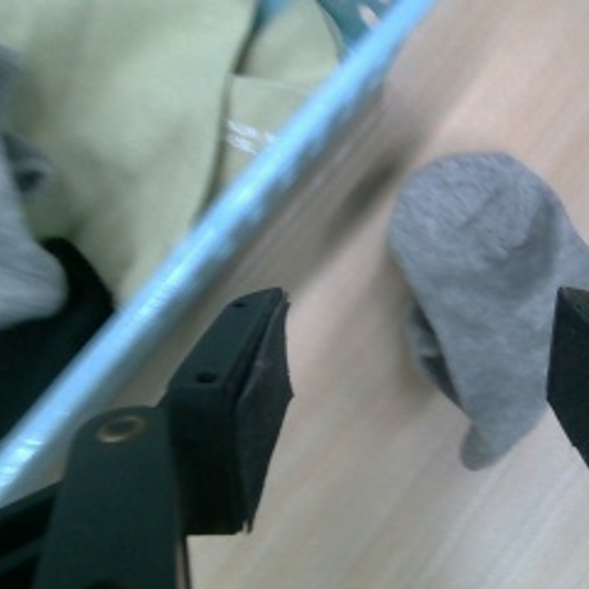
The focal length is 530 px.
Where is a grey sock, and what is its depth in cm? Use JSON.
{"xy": [489, 249], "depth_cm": 18.8}
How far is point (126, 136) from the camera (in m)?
0.170
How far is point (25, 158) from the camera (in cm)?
15.3
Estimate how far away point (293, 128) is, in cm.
11.0
